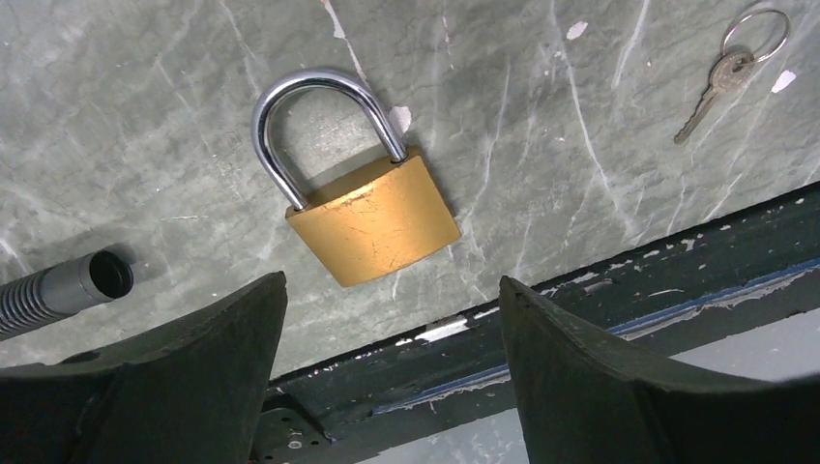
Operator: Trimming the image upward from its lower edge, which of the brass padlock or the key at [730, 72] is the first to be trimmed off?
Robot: The brass padlock
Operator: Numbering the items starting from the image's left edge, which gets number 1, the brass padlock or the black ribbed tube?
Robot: The black ribbed tube
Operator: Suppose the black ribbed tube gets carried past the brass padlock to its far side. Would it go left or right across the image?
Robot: Right
